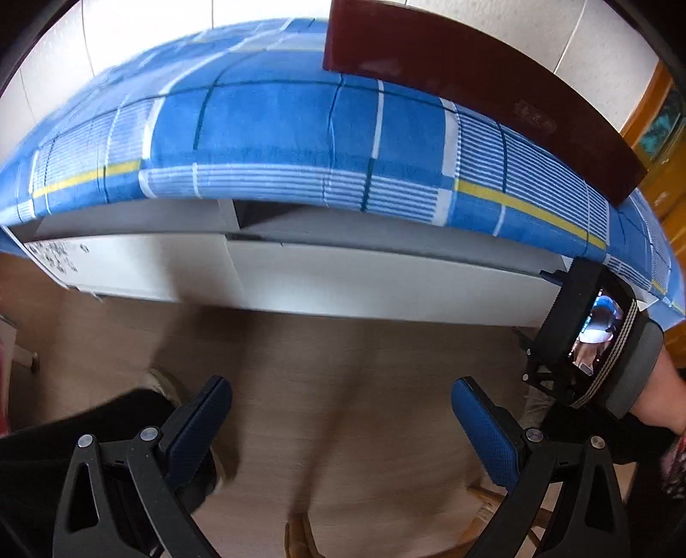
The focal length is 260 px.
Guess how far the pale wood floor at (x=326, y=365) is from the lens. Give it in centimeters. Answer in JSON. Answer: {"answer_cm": 44.7}
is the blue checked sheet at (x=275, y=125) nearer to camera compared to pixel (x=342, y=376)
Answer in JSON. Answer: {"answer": true}
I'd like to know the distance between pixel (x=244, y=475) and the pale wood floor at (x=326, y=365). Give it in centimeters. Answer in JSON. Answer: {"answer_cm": 24.6}
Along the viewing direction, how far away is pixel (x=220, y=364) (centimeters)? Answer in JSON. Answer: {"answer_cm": 42.2}
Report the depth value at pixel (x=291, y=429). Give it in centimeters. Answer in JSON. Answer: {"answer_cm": 39.4}
